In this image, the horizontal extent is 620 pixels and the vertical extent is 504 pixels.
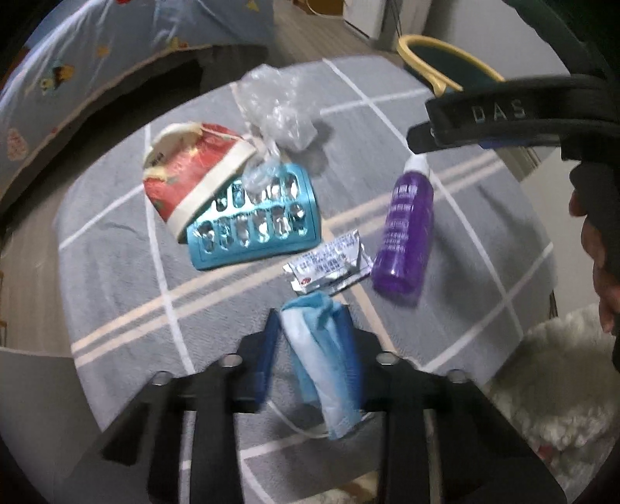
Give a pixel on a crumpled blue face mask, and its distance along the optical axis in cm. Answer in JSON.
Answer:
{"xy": [329, 357], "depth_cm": 10.9}

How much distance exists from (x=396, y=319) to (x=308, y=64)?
31.8 cm

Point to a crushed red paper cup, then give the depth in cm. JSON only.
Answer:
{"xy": [190, 175], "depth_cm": 16.2}

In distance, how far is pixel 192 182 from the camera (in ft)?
0.53

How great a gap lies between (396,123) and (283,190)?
147 millimetres

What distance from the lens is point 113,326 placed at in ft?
0.47

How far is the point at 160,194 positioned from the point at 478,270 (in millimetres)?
264

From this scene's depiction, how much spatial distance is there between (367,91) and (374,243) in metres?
0.19

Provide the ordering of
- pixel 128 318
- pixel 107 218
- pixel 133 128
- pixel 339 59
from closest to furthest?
pixel 128 318 → pixel 107 218 → pixel 339 59 → pixel 133 128

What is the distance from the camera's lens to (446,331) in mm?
147

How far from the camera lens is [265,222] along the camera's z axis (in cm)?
16.4

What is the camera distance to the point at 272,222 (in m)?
0.16

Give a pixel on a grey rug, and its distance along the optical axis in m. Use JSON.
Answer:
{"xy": [116, 295], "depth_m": 0.151}

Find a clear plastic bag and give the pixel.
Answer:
(275,109)

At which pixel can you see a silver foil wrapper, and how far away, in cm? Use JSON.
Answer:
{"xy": [329, 268], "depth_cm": 15.4}

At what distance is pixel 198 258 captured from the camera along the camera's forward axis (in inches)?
6.29

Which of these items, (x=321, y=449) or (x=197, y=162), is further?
(x=197, y=162)

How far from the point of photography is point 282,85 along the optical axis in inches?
6.25

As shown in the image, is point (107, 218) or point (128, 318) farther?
point (107, 218)

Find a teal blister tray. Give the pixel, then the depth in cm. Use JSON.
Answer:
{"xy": [256, 221], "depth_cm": 16.3}

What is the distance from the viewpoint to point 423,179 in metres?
0.16

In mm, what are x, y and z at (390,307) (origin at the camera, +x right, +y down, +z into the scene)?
(55, 35, 154)

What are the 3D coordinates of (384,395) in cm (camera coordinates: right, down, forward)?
(2.3, 4.4, 6.3)
